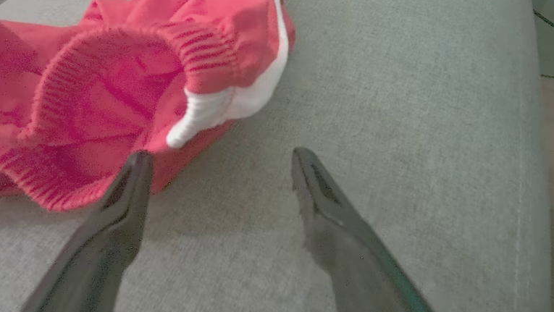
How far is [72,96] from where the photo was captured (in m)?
0.107

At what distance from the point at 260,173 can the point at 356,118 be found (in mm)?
61

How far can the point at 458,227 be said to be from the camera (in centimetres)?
17.1

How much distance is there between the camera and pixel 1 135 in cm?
9.8

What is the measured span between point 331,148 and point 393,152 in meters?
0.030

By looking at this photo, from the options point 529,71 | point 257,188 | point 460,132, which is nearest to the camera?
point 257,188

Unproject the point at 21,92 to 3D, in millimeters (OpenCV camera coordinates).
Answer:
(-89, -21, 110)

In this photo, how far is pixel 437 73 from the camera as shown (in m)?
0.219

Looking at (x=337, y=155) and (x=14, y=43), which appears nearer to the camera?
(x=14, y=43)

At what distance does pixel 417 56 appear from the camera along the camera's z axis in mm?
225

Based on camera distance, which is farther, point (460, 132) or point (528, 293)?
point (460, 132)

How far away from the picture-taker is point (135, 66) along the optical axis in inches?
4.83

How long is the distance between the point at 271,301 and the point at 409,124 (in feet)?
0.370

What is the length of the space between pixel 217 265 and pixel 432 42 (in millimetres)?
189

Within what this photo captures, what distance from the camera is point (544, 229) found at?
18.6 centimetres

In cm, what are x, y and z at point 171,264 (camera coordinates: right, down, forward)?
(-4.2, 4.3, 14.4)

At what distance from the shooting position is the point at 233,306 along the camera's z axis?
13.8cm

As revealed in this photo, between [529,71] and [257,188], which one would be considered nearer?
[257,188]

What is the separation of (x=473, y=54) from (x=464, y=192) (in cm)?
10.2

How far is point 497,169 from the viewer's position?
193mm

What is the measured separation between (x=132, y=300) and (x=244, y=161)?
75 millimetres

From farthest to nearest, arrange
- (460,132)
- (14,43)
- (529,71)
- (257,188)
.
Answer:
(529,71)
(460,132)
(257,188)
(14,43)

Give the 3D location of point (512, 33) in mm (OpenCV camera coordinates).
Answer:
(155, -82, 250)
